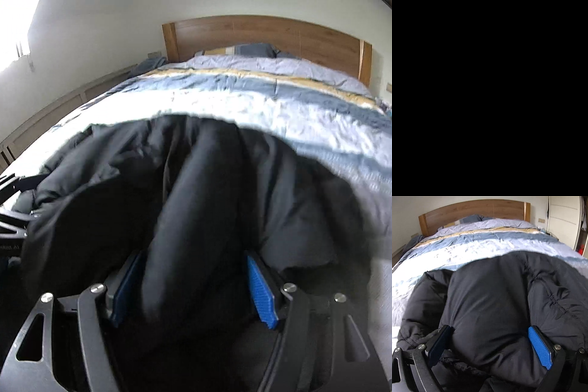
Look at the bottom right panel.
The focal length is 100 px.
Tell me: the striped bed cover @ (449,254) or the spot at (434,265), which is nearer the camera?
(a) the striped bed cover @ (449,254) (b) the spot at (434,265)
(b) the spot at (434,265)
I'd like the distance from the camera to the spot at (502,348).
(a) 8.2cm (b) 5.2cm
(a) 8.2cm
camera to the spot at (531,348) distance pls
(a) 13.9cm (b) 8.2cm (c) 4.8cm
(b) 8.2cm
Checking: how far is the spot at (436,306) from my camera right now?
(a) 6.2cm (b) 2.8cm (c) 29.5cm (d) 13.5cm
(d) 13.5cm
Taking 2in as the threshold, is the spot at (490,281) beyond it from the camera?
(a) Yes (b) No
(a) Yes
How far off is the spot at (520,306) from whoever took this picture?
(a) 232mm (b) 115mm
(b) 115mm
